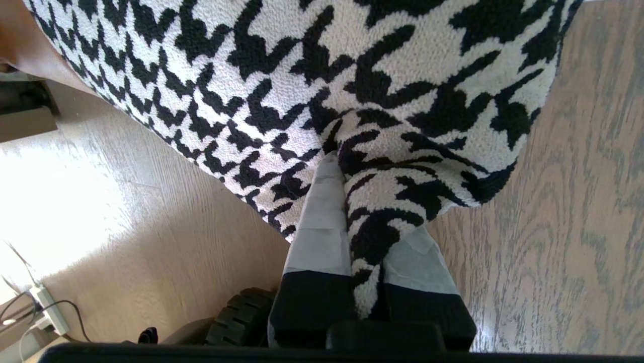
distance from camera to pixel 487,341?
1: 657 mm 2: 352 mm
2
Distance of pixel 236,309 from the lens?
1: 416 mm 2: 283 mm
1
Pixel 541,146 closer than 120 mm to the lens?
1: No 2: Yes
1
